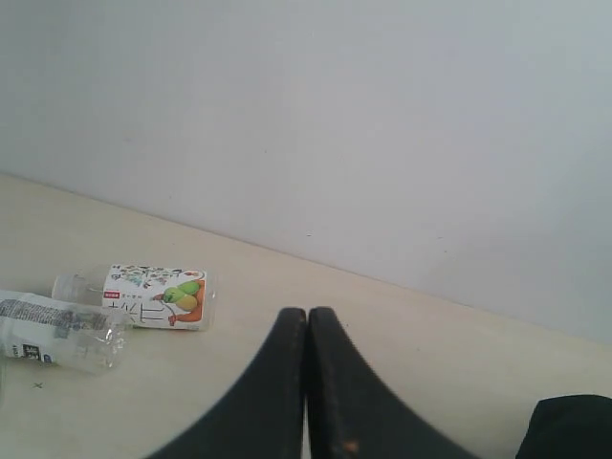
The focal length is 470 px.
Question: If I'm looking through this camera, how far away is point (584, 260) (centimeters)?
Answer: 66.8 centimetres

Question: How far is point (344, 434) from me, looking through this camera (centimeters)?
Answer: 6.6 centimetres

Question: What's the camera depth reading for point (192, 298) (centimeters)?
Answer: 54.6 centimetres

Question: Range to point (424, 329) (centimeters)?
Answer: 66.8 centimetres

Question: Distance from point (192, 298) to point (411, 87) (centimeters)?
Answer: 38.6 centimetres

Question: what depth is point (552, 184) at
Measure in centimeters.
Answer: 63.3 centimetres

